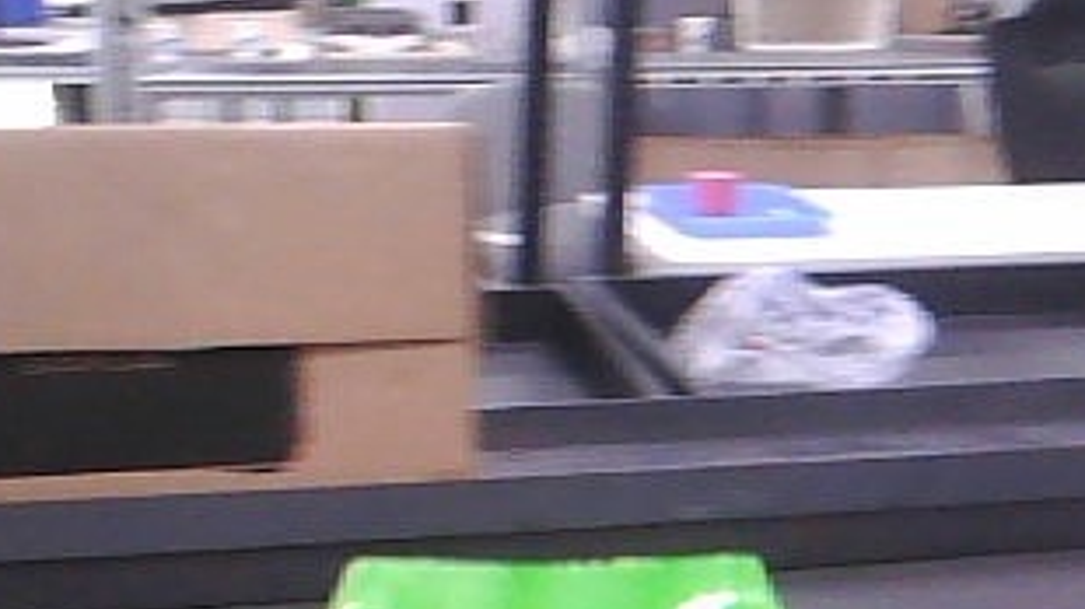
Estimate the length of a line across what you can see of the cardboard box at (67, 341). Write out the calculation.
True span ≈ 20.6 cm
Endpoints: (58, 131), (74, 495)
Span in pixels = sqrt((74 - 58)^2 + (495 - 131)^2) = 364 px
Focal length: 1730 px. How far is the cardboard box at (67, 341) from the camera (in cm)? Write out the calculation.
Distance from the camera = focal length * true span / span in pixels = 1730 * 20.6 / 364 = 97.9 cm
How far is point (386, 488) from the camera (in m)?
1.03
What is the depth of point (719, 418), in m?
1.31
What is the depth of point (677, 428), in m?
1.31
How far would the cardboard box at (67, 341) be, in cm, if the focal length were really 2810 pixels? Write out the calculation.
Distance from the camera = focal length * true span / span in pixels = 2810 * 20.6 / 364 = 159.0 cm
